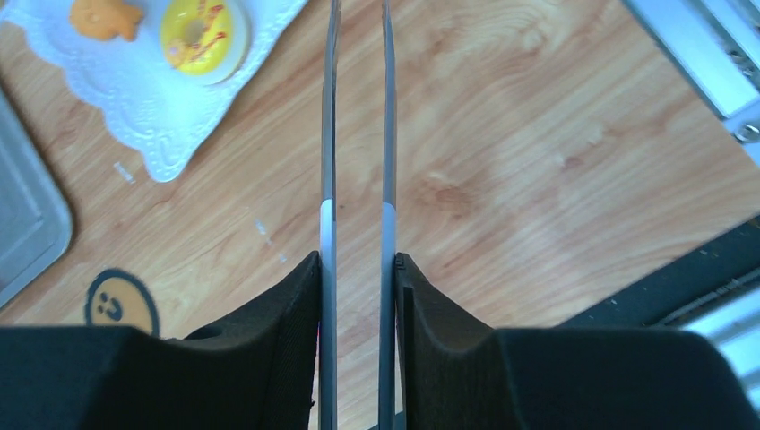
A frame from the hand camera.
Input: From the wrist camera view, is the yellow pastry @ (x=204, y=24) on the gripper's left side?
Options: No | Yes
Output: Yes
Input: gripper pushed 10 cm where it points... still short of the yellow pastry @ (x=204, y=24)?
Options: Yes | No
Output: Yes
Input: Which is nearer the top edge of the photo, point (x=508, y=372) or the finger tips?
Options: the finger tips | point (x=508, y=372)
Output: the finger tips
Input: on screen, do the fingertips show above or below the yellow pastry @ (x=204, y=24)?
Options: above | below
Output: below
